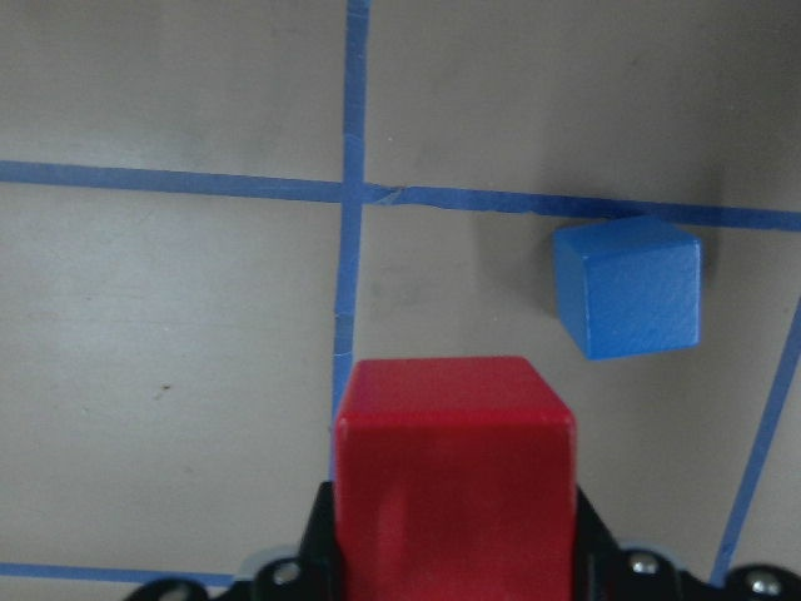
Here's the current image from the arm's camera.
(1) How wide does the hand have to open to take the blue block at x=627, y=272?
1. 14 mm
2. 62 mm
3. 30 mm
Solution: 2
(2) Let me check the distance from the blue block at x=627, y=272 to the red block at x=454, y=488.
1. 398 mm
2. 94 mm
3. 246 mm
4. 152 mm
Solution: 4
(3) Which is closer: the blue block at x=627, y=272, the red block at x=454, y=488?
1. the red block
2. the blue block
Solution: 1
